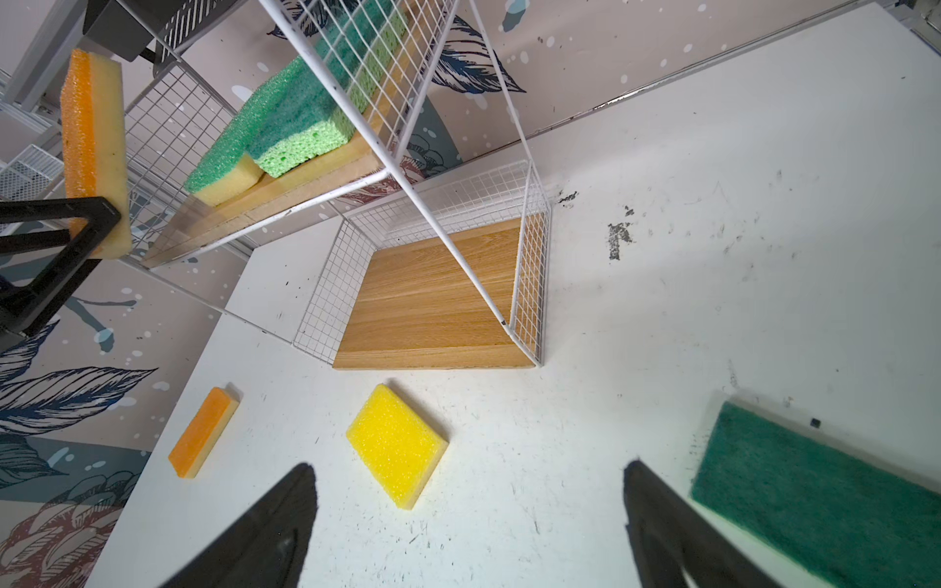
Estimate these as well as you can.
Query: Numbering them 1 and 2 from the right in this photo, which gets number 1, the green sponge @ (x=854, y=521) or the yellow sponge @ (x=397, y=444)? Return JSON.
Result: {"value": "the green sponge"}
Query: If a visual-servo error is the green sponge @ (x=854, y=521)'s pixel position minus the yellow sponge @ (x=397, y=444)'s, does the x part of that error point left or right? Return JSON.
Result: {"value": "right"}
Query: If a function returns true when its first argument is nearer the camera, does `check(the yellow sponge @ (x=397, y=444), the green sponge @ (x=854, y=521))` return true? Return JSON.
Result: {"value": "no"}
